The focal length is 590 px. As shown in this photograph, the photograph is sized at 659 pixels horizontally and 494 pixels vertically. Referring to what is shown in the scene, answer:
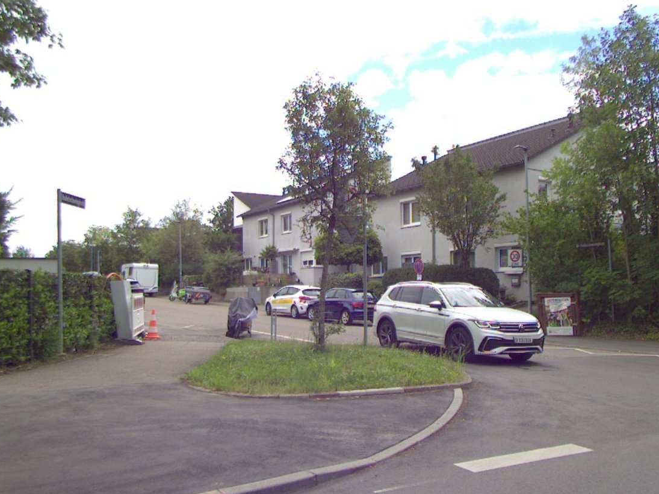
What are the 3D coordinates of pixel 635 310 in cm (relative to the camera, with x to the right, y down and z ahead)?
(939, 189, 1839)

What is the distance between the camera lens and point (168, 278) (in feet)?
170

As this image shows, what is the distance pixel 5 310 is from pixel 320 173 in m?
6.00

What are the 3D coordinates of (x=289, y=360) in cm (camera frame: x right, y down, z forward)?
(-66, 179, 960)

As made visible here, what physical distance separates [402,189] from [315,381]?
24942 millimetres

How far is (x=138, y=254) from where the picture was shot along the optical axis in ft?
185

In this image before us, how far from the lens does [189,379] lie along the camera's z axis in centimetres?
810

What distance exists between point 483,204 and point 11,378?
20.1m

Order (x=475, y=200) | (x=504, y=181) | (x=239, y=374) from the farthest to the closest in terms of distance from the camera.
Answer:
(x=504, y=181) > (x=475, y=200) > (x=239, y=374)

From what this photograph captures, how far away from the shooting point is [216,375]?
795 cm

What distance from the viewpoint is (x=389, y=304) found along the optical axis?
14.6 meters

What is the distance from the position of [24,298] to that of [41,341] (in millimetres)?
860

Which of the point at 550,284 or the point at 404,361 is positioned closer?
the point at 404,361

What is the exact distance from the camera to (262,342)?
12.8 metres

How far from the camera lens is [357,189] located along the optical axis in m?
11.6

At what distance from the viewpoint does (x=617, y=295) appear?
20044 mm

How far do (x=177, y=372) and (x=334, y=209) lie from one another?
423 centimetres

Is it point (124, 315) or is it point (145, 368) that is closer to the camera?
point (145, 368)

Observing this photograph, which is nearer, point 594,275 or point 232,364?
point 232,364

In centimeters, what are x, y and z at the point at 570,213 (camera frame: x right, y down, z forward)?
(887, -115, 2216)

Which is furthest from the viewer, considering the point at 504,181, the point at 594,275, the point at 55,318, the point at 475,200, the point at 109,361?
the point at 504,181

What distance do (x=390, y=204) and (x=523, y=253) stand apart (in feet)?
40.0

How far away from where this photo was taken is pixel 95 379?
7.92 metres
